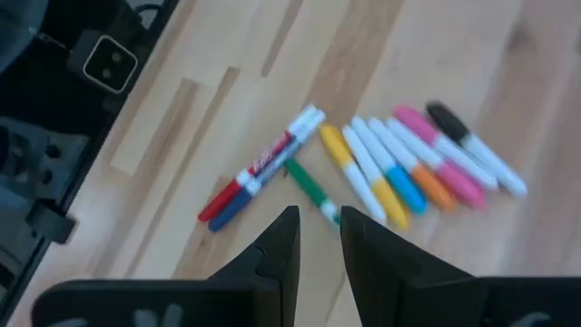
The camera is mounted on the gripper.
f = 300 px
From the fingertips, the distance to the yellow cap seen at (331, 136) comes to 13.7 centimetres.
The separation between the fingertips and the blue-capped marker seen at (412, 196) measures 12.6 centimetres.
Measured left/right from the fingertips, the green marker seen at (300, 173) sits 0.4 centimetres left.
The camera's distance to the orange marker seen at (438, 194) comes out to 20.6 centimetres.
Aligning the TCP with the orange marker seen at (438, 194) requires a shift to the right.
